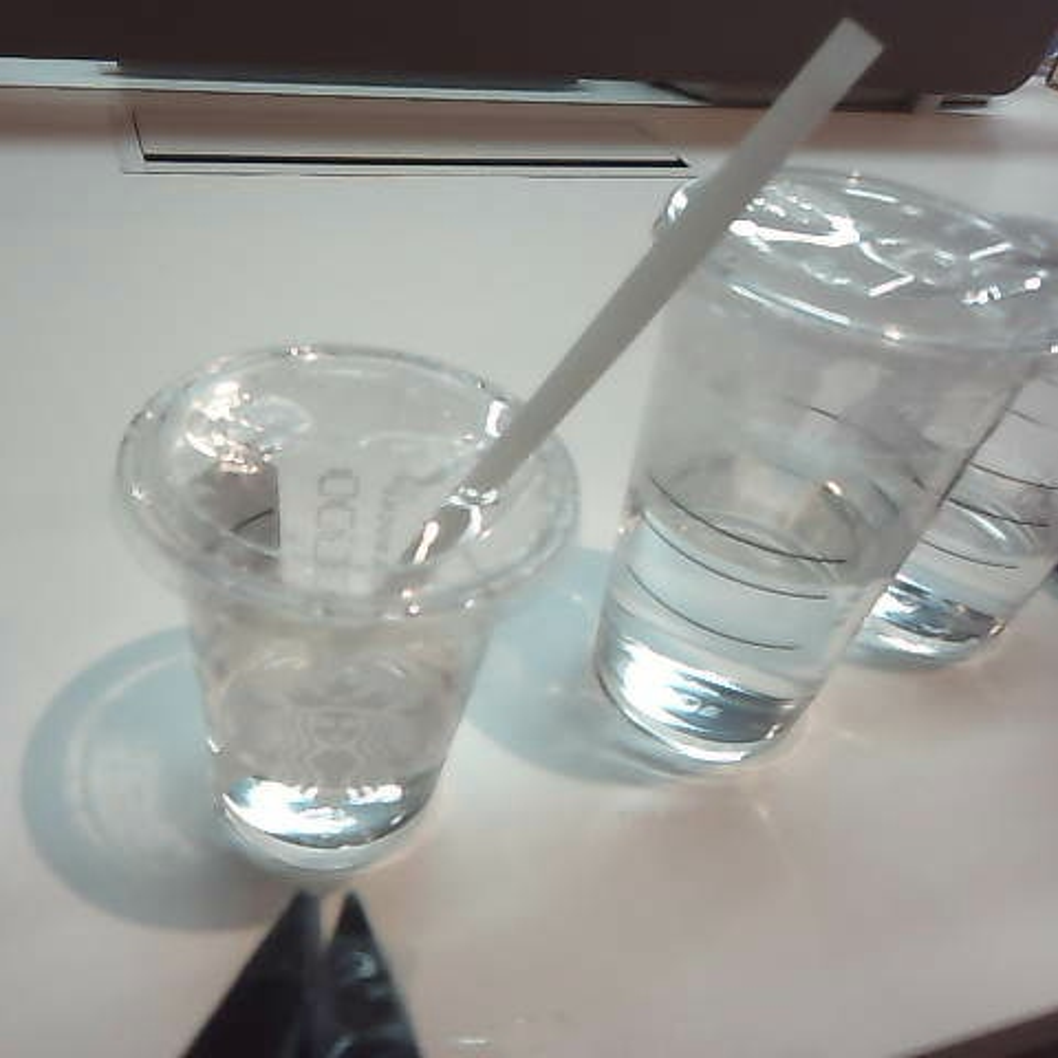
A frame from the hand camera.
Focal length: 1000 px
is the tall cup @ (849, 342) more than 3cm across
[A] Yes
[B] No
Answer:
[A] Yes
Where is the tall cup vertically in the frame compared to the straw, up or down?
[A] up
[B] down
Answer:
[B] down
